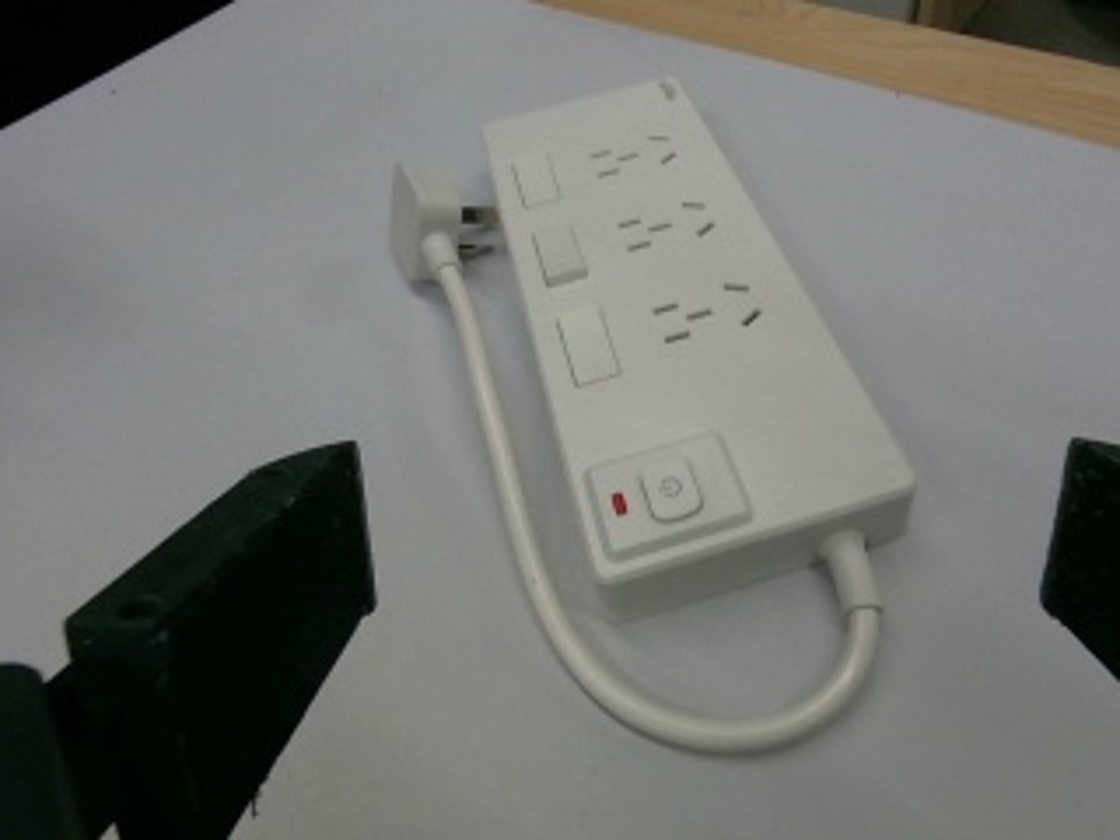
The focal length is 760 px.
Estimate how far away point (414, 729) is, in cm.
19.2
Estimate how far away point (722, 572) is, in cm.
19.6
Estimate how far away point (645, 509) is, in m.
0.194
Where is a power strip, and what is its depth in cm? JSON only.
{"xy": [736, 463], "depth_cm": 20.0}
